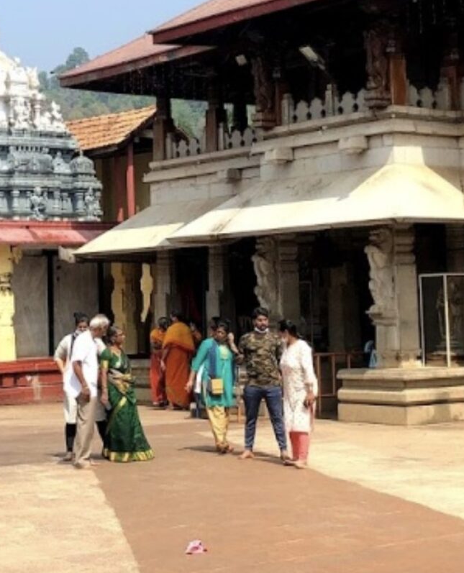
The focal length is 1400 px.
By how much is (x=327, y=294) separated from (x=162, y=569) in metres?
16.6

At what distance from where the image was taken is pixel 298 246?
79.3ft

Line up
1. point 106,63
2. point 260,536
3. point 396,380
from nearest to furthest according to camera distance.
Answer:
1. point 260,536
2. point 396,380
3. point 106,63

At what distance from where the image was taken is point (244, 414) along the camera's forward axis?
17.2 m

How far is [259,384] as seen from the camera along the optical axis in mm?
14388

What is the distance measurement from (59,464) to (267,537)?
5397 millimetres

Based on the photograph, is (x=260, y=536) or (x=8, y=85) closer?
(x=260, y=536)

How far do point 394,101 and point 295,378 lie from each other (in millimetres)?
7265

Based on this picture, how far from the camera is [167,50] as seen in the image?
2428 cm

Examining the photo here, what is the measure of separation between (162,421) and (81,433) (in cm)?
611

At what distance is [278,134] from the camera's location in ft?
72.0

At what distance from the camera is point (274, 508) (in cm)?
1134

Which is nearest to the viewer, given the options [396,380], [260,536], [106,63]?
[260,536]

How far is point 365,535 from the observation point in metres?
10.0

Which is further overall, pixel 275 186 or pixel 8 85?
pixel 8 85

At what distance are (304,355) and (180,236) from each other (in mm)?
9283

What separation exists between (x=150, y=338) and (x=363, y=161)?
310 inches

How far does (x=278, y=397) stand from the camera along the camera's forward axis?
14.3 metres

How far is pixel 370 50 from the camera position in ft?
65.7

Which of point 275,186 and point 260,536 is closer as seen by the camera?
point 260,536

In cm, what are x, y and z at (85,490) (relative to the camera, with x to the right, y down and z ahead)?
(-132, 182, 1268)

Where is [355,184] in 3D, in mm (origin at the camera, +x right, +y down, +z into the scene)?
(1736, -1448, 19942)

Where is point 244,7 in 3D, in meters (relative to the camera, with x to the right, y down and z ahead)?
(0.19, -4.24, 21.18)
